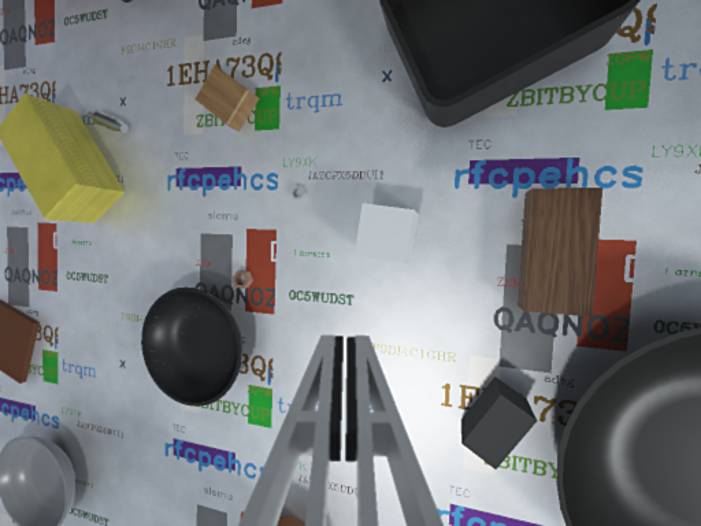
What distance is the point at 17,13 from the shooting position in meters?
0.332

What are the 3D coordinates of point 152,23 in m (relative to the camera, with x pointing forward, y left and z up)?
(0.289, 0.164, 0.198)

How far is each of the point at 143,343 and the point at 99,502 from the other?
0.186 m

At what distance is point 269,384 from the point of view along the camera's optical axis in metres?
0.273

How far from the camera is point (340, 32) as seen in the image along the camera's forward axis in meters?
0.245

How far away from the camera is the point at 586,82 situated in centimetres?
20.5

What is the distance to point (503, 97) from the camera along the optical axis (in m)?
0.214

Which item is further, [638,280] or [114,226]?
[114,226]

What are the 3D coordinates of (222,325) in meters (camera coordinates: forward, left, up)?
(0.278, 0.102, -0.050)

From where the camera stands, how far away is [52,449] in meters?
0.317

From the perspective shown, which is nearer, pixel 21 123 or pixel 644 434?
pixel 644 434

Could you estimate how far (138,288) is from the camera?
0.305 m

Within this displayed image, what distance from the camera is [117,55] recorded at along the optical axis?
0.300 m

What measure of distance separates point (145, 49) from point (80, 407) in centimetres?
33.0

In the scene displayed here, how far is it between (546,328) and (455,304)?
56 millimetres

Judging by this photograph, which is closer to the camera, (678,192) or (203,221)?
(678,192)

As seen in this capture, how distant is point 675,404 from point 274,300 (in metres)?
0.257

